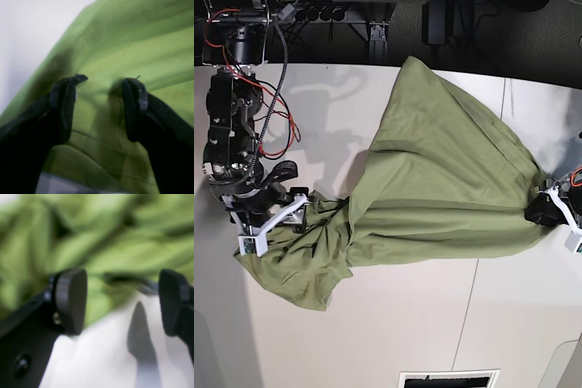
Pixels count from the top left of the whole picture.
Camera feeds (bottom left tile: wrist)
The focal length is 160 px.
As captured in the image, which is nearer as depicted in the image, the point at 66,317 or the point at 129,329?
the point at 66,317

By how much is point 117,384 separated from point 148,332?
0.056m

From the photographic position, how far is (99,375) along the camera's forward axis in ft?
0.490

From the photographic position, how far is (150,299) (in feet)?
0.477

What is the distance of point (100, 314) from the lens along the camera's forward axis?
0.157 m

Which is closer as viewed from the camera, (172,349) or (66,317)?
(66,317)

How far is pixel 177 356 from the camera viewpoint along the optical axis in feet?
0.432

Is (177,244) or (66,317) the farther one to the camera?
(177,244)

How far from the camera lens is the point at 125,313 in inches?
5.92

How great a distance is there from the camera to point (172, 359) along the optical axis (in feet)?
0.435

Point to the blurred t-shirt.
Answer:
(109, 237)

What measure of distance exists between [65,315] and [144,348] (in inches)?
3.54

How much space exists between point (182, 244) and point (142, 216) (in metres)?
0.049

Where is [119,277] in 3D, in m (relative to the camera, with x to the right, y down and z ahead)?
(0.023, -0.014, 0.155)

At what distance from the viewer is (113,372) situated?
14.6cm

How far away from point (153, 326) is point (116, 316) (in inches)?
1.43

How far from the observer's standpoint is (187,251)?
140 millimetres

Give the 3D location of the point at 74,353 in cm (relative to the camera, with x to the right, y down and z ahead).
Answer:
(-2.1, 6.0, 15.9)
